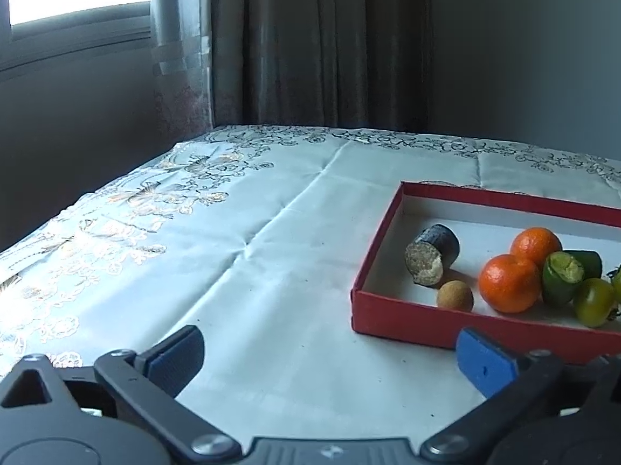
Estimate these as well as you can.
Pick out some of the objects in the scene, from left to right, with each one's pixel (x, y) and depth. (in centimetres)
1. brown longan: [456, 295]; 24.9 cm
2. orange tangerine: [508, 283]; 24.7 cm
3. orange tangerine: [535, 244]; 26.9 cm
4. green cucumber piece: [563, 273]; 23.6 cm
5. green cucumber piece: [591, 261]; 25.7 cm
6. green tomato: [594, 300]; 22.8 cm

